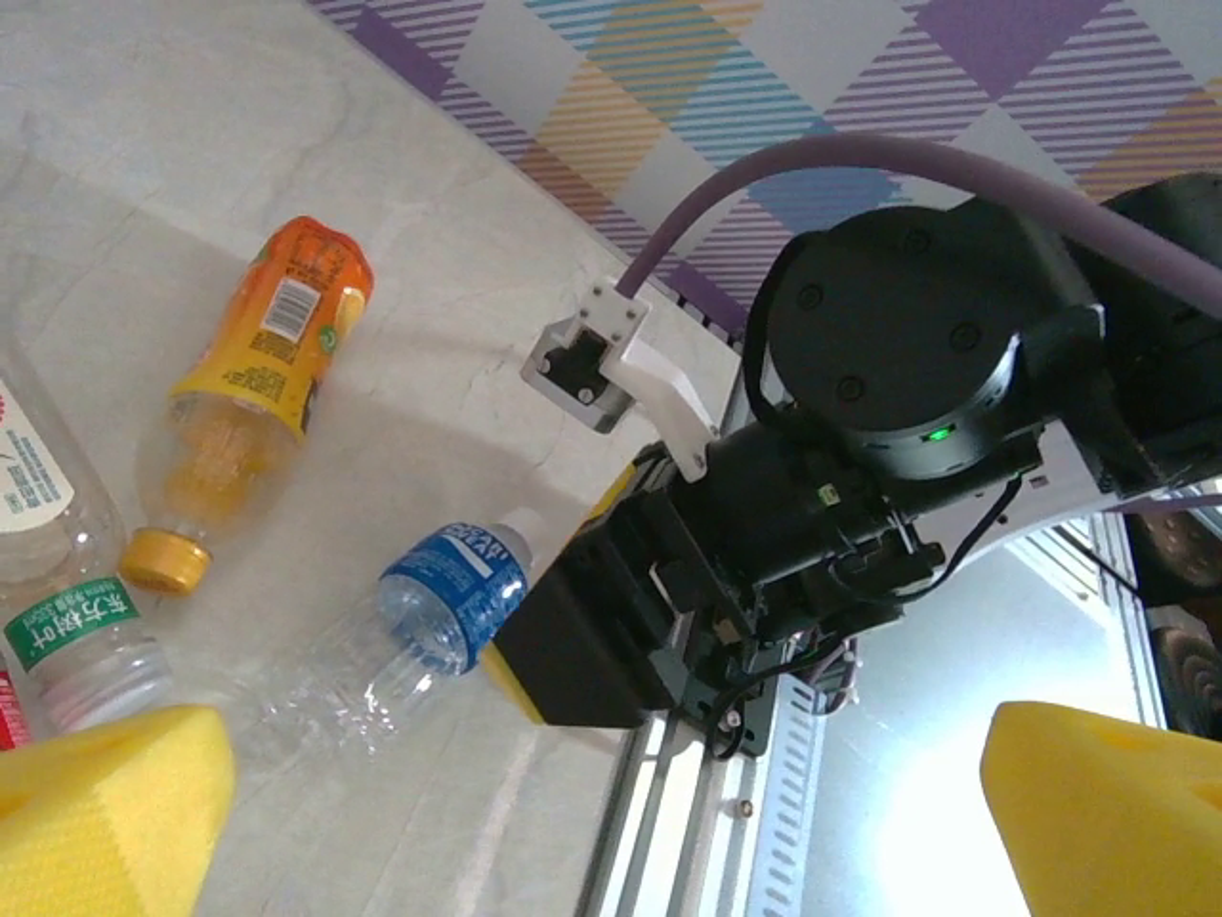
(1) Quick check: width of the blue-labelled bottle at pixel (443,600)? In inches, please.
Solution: Looks like 2.3 inches.
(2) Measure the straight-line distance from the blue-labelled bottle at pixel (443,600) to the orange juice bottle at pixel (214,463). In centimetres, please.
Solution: Around 12.3 centimetres.
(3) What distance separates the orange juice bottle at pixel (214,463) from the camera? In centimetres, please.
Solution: Roughly 34.2 centimetres.
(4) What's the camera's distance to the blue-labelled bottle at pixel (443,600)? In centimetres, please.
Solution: That's 33.9 centimetres.
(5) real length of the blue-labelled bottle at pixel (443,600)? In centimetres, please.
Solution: Probably 17.5 centimetres.
